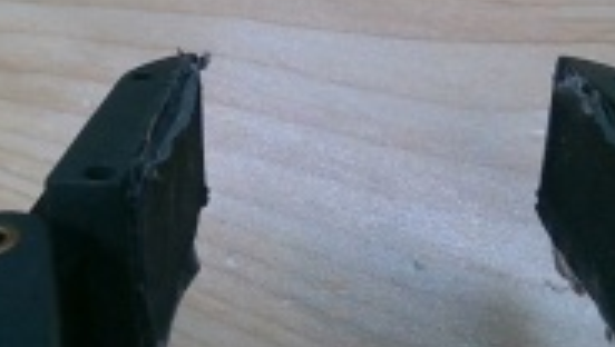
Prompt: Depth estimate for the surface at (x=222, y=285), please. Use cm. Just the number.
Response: 13.3

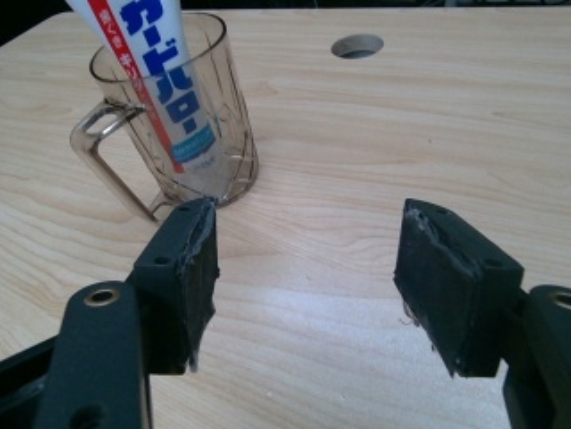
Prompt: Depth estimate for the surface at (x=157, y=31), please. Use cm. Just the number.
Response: 18.0

